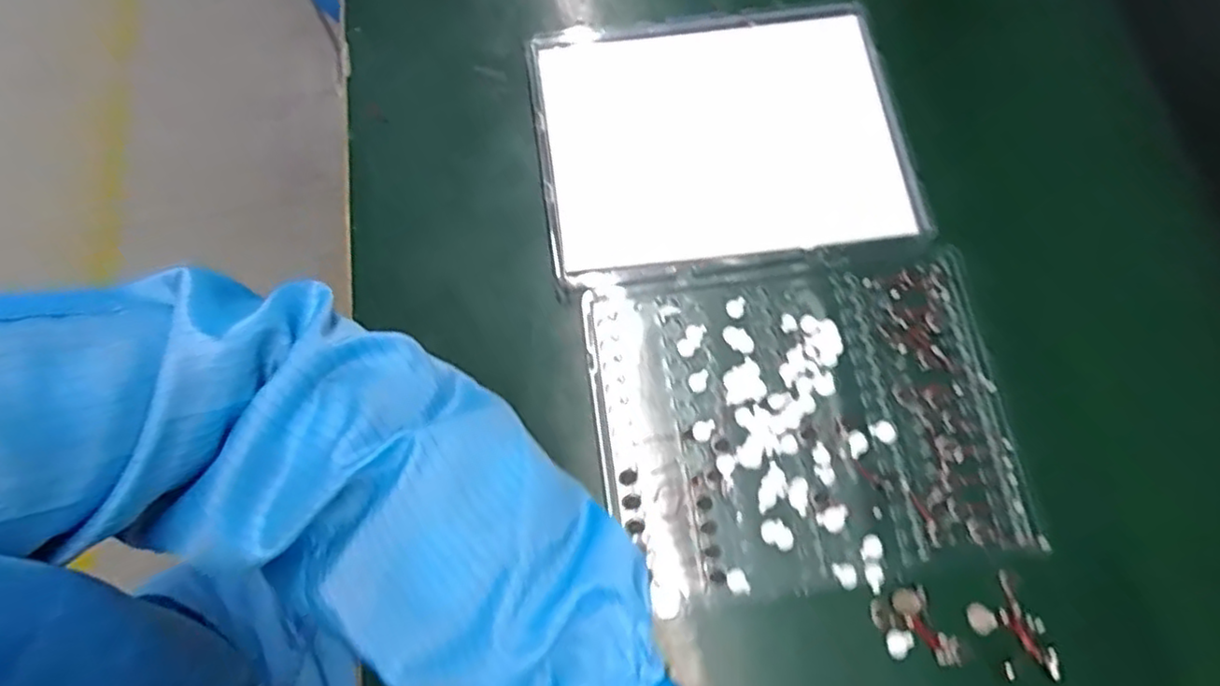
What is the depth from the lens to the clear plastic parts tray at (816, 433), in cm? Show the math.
Opposite edges: (598, 451), (999, 394)
Physical span across the view ≈ 21.2 cm
Span in the image = √((999 - 598)² + (451 - 394)²) = 405 px
Focal length ≈ 670 px
Depth = focal length × physical span / span in the image = 670 × 21.2 / 405 = 35.1 cm
